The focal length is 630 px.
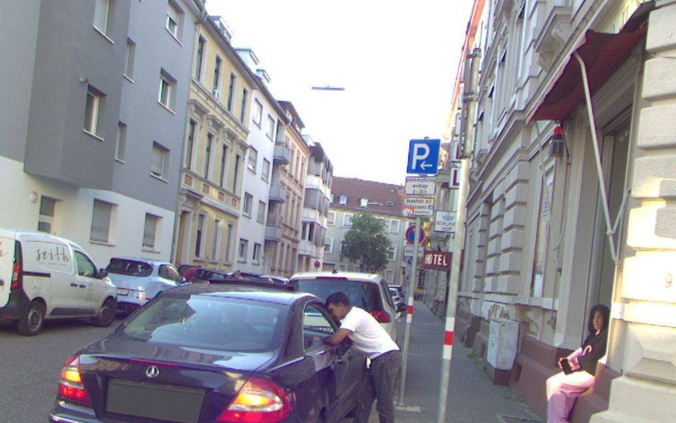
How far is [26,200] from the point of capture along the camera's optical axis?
51.2 feet

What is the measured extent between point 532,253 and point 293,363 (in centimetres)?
784

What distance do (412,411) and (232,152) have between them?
89.9ft

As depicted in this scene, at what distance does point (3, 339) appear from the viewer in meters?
9.73

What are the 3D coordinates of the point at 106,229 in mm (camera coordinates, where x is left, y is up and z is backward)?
(7825, -532, -20587)

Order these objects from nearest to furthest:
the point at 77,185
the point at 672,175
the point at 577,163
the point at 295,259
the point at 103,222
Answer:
the point at 672,175 < the point at 577,163 < the point at 77,185 < the point at 103,222 < the point at 295,259

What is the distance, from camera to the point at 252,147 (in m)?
38.1

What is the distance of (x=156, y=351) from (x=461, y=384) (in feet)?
25.0

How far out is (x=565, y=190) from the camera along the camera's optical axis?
9.16m

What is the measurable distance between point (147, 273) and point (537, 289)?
930 cm

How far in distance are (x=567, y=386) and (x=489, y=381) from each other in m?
4.42

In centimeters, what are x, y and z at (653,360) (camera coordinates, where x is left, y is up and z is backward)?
(-254, -118, -538)

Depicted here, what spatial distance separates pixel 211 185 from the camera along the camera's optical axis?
101ft

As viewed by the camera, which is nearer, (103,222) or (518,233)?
(518,233)

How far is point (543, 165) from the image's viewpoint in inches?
433

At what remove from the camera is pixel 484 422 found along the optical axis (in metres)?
7.41

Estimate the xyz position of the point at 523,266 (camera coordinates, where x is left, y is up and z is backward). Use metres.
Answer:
(-3.32, -0.99, -11.95)

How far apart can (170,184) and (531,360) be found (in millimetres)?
18665

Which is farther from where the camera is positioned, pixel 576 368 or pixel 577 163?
pixel 577 163

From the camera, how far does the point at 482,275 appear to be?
17.8 meters

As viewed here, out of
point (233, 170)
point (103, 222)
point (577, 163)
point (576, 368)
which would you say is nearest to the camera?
point (576, 368)

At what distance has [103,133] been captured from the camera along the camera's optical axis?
57.2 ft

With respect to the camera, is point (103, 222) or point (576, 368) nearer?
point (576, 368)
